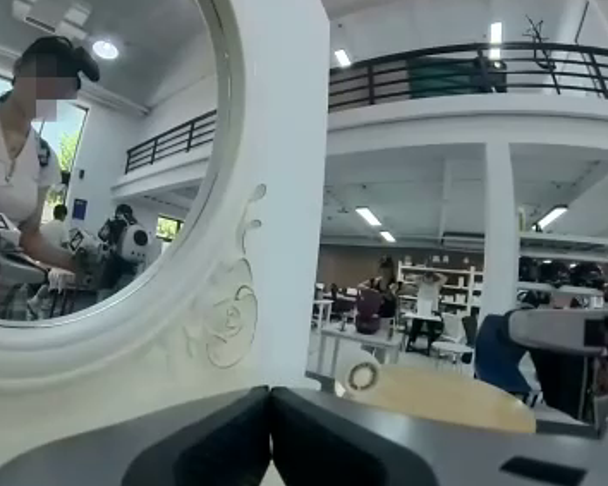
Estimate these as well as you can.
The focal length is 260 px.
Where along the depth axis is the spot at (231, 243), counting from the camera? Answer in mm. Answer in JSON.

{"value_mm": 364}

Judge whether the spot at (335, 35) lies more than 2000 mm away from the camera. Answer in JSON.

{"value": true}

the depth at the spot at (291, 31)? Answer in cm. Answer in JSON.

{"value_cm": 54.6}

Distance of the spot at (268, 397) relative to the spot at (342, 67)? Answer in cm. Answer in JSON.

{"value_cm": 397.6}

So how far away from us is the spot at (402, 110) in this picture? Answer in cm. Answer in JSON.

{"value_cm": 249.4}

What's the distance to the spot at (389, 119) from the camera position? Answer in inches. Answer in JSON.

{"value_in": 100.4}

